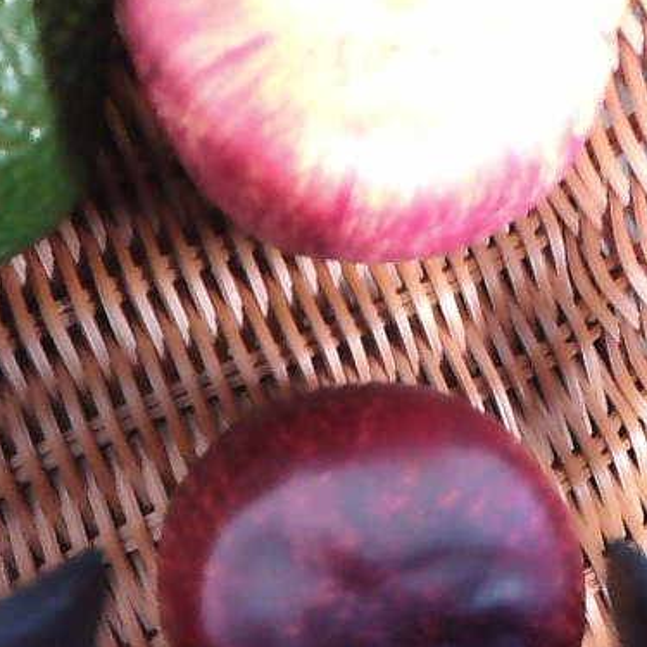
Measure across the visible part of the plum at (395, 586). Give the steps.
Physical size ≈ 5.6 cm
Opposite edges: (157, 586), (584, 586)
Size in the image = 584 - 157 = 427 px
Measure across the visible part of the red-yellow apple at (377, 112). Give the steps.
Physical size ≈ 5.7 cm
Opposite edges: (156, 112), (596, 112)
Size in the image = 596 - 156 = 440 px
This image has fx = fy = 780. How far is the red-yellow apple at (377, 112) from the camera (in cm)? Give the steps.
Distance = focal length × physical size / size in the image = 780 × 5.7 / 440 = 10.1 cm
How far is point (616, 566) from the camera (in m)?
0.116
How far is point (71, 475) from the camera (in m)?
0.147
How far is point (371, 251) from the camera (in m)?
0.105
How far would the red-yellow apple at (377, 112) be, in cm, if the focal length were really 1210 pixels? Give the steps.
Distance = focal length × physical size / size in the image = 1210 × 5.7 / 440 = 15.7 cm
